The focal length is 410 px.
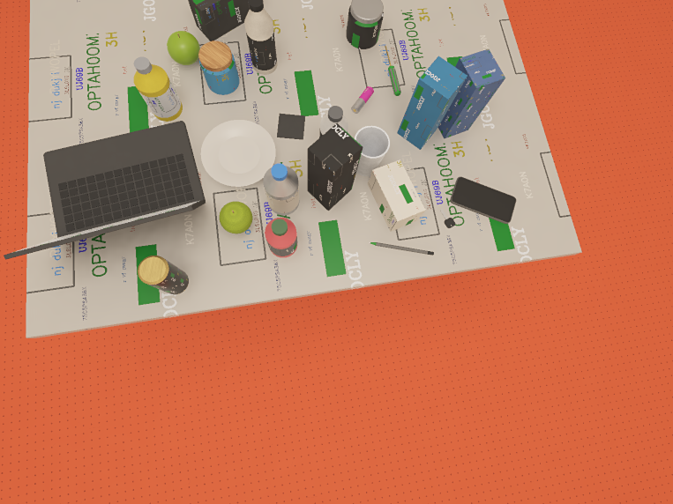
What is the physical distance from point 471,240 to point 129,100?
2.778 ft

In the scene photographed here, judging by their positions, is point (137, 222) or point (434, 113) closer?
point (137, 222)

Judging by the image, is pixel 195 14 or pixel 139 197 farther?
pixel 195 14

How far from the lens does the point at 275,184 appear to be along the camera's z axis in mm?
776

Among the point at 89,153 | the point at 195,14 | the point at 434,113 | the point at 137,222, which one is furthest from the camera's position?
the point at 195,14

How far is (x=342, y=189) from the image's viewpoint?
858 millimetres

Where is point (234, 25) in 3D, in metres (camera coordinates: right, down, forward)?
(-0.250, -0.555, 0.997)

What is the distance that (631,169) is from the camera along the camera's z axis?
200.7 cm

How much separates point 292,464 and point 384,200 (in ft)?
3.988

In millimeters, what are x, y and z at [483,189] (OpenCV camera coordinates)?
(342, -146, 937)

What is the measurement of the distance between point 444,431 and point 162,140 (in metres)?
1.481

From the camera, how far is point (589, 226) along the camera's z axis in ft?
6.289

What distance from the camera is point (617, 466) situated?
1663 millimetres

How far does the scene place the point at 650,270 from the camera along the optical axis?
1882 millimetres

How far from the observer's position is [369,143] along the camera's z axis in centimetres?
89.2

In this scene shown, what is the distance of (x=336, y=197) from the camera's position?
869 millimetres

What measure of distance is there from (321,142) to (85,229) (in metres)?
0.530
